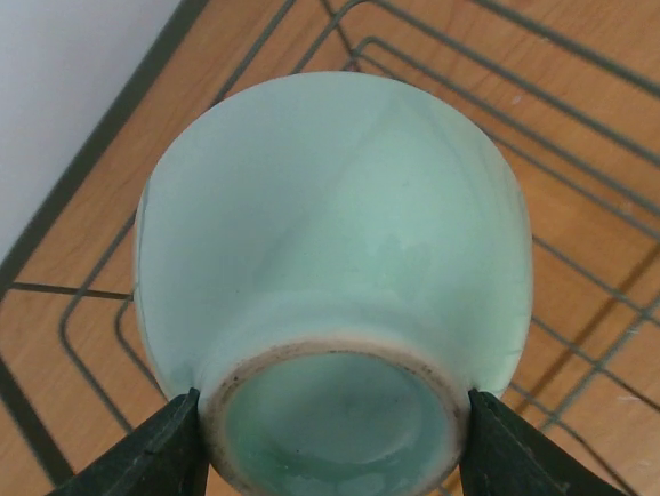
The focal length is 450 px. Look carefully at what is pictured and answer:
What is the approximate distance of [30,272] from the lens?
13.45 inches

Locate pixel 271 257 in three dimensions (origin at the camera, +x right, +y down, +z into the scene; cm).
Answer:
(-1.2, 0.2, 8.8)

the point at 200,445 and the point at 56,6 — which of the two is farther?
the point at 56,6

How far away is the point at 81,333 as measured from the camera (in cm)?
31.6

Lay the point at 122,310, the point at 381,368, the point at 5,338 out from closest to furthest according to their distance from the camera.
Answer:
1. the point at 381,368
2. the point at 122,310
3. the point at 5,338

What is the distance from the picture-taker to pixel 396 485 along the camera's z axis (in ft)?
0.298

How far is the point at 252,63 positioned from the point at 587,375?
26.9 cm

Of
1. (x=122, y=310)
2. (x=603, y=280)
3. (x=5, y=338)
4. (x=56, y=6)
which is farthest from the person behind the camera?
(x=5, y=338)

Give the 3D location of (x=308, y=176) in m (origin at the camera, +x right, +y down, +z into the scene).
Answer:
(-0.004, -0.014, 0.091)

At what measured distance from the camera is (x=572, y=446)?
0.207 m

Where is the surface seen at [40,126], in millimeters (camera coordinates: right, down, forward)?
(-196, -82, 299)

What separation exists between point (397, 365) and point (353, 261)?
0.021 meters

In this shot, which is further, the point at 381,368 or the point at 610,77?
the point at 610,77

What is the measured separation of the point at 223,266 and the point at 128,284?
247 mm

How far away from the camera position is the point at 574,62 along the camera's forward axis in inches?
9.19

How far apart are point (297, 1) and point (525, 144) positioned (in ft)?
0.575

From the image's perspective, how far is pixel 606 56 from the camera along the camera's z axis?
22.8 cm

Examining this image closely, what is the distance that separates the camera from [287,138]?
95 millimetres

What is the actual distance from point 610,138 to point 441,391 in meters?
0.201

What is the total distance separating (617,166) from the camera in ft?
0.721

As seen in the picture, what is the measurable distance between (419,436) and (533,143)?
7.57 inches

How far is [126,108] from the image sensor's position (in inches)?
12.89

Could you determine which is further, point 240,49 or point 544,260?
point 240,49
